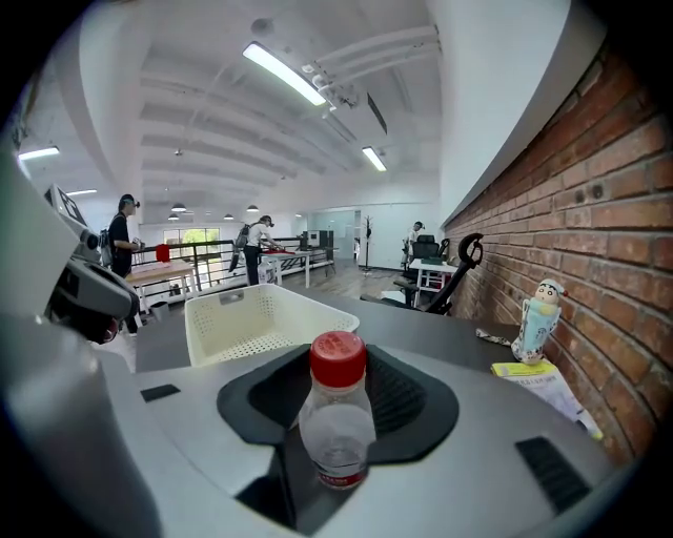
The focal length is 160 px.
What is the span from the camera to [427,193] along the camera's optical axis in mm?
3952

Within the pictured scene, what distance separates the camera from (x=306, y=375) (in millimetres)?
91

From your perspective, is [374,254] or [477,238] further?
[374,254]

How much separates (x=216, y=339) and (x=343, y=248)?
5.583 m

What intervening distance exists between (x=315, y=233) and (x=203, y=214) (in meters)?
4.652

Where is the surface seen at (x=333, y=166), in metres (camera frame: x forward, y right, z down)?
(5.054, -0.161, -3.595)

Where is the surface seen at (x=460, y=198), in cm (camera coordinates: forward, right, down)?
(123.7, 117.4, -67.5)

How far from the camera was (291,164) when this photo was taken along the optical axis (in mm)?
4840

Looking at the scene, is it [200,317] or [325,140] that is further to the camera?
[325,140]

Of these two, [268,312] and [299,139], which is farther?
[299,139]

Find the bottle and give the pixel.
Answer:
(338, 427)

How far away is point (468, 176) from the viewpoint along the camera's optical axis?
2.870 feet

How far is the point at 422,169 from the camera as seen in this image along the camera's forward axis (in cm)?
386.0

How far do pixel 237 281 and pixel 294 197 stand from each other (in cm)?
433.2

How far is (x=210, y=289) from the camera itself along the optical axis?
263.1 cm

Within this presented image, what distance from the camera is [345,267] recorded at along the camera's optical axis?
551.2 cm

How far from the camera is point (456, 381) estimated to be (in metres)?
0.207

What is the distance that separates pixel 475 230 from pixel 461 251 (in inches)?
31.06
